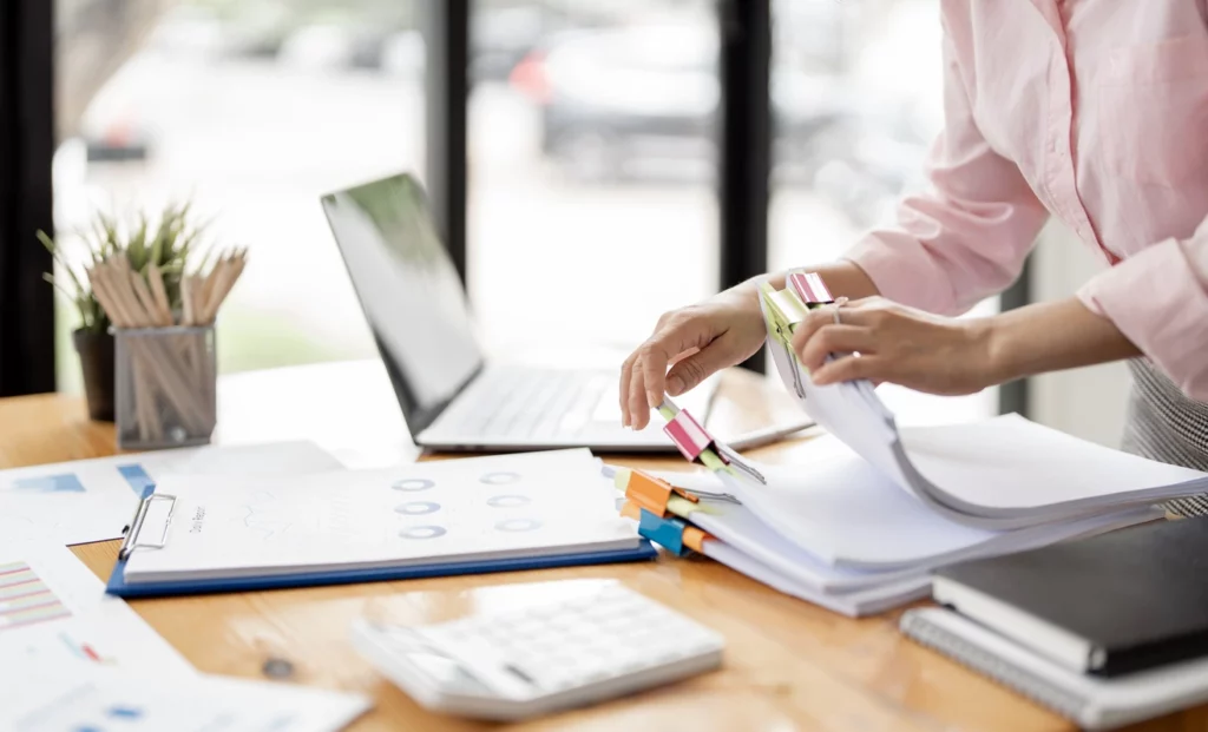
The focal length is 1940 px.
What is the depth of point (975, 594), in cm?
92.8
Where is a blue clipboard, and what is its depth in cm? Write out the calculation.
Location: (342, 576)
Edges: (110, 576), (656, 552)
Span in the image = √((656 - 110)² + (576 - 552)²) = 547 px
Real span ≈ 29.1 cm
Distance from the camera = focal length · real span / span in the image = 1940 · 29.1 / 547 = 103.2 cm
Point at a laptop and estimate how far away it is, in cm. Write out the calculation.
Location: (457, 355)
Edges: (322, 206), (743, 446)
Span in the image = √((743 - 322)² + (446 - 206)²) = 485 px
Real span ≈ 35.6 cm
Distance from the camera = focal length · real span / span in the image = 1940 · 35.6 / 485 = 142.4 cm
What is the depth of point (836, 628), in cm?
96.5
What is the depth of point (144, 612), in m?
0.996
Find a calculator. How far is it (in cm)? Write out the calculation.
Location: (542, 655)
Edges: (374, 667), (722, 641)
Span in the image = √((722 - 374)² + (667 - 641)²) = 349 px
Real span ≈ 16.3 cm
Distance from the camera = focal length · real span / span in the image = 1940 · 16.3 / 349 = 90.6 cm
